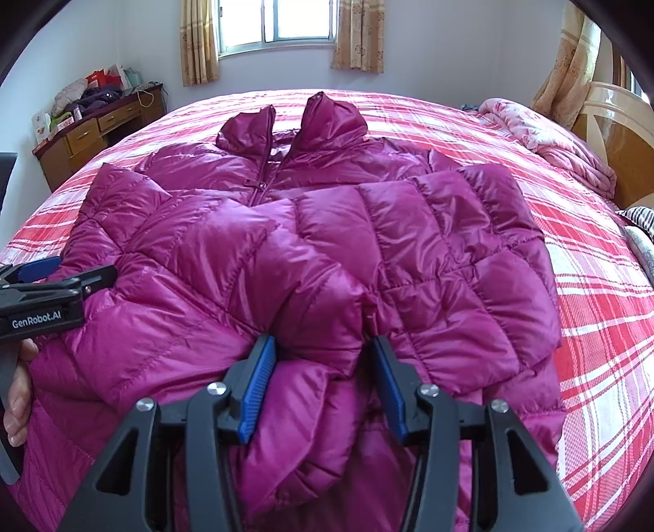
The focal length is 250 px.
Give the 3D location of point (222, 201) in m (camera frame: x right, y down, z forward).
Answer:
(-0.063, -0.050, 0.149)

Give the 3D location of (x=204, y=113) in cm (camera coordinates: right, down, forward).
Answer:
(-35.8, -51.9, 59.7)

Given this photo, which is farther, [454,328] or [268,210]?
[268,210]

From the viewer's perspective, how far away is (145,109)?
1.327 meters

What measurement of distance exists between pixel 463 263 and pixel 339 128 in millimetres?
186

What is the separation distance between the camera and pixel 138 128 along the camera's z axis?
54.69 inches

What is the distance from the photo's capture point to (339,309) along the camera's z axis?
0.101 metres

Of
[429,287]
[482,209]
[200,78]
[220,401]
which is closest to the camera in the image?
[220,401]

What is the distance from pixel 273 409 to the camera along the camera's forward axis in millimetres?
82

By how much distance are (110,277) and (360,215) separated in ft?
0.556

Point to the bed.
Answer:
(593, 327)

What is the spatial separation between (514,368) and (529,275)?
2.35 inches

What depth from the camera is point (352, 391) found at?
94 millimetres

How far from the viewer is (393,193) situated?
15.8 centimetres

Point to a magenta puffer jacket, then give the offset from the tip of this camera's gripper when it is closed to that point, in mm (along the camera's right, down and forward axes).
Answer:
(311, 254), offset (-5, -48, -11)

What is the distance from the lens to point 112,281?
123mm

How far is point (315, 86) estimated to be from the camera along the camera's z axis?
4.869 feet

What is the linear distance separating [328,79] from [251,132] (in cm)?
179.2
